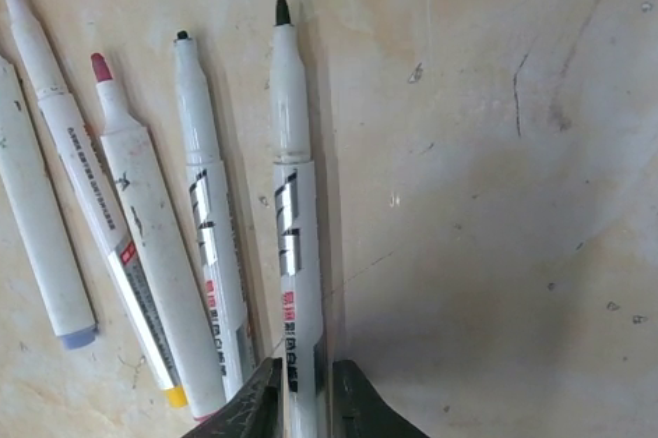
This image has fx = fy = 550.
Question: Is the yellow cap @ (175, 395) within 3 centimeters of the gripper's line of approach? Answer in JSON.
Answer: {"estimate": false}

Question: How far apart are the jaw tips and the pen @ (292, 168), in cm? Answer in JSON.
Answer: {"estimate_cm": 5}

